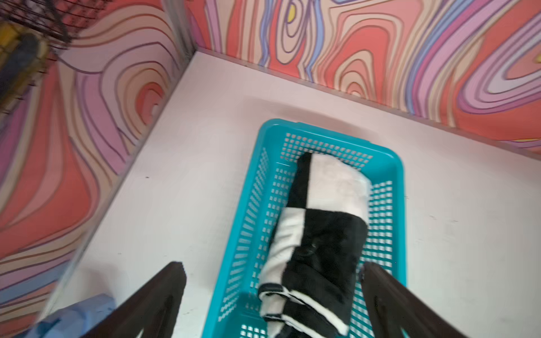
Operator question: is the basket located at (x=320, y=132) to the gripper's left in this view?
A. No B. Yes
A

Determine if the end effector, advanced 0.3 meters along its pointing direction, would still be short of the pillowcase located at (x=318, y=233).
A. No B. Yes
A

gripper to the pillowcase located at (x=318, y=233): go left or go right?
A. left B. right
B

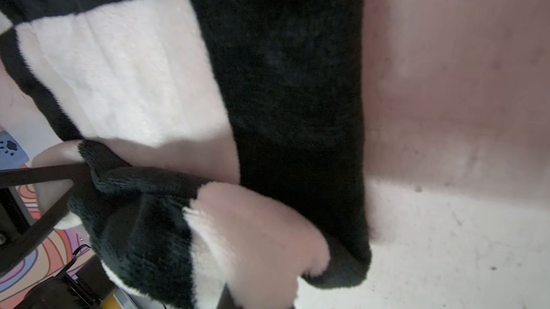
Determine if the end effector, advanced 0.041 meters along its pointing direction, would still be short of the pillowcase located at (x=283, y=54).
A. No B. Yes
A

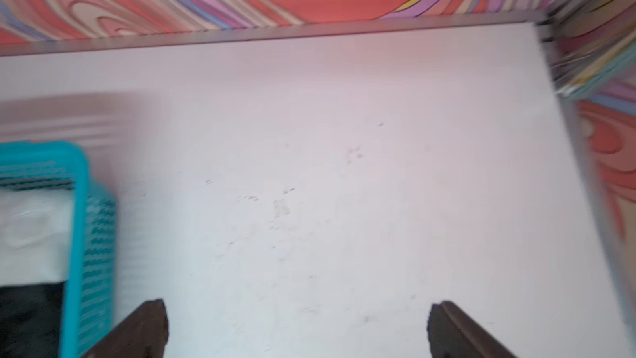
Determine if the end effector, advanced 0.3 meters along its pointing direction, would still be short of the basket located at (x=78, y=173).
A. Yes B. No
B

